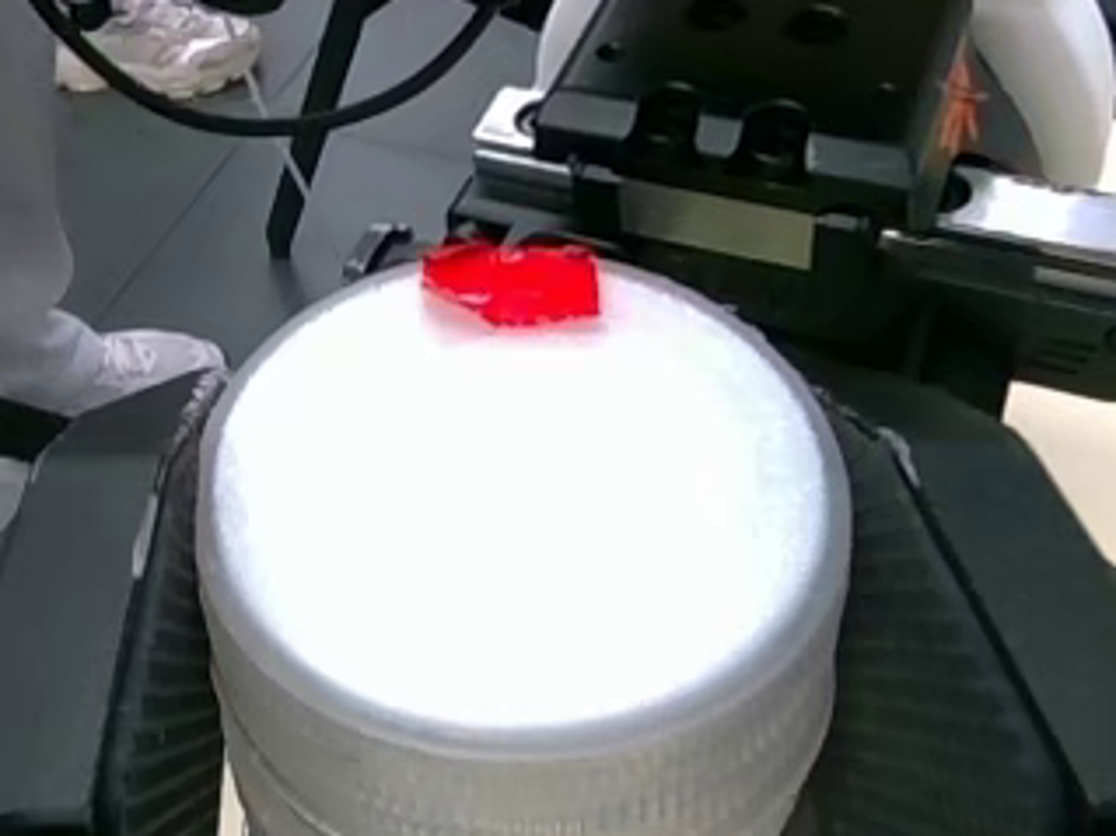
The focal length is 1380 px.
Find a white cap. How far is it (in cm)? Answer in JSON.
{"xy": [519, 491], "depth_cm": 7.8}
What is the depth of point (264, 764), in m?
0.077
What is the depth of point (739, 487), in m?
0.077
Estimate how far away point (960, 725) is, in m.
0.066
